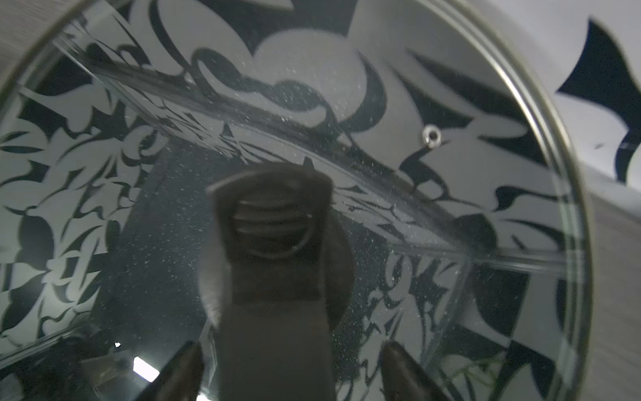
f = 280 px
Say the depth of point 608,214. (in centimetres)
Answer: 25.8 centimetres
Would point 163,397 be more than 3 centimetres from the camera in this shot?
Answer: Yes
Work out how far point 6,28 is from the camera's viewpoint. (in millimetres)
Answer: 210 millimetres
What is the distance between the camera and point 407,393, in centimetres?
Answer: 7.2 centimetres
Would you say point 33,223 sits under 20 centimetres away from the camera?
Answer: Yes
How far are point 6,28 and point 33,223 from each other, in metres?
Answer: 0.212 metres
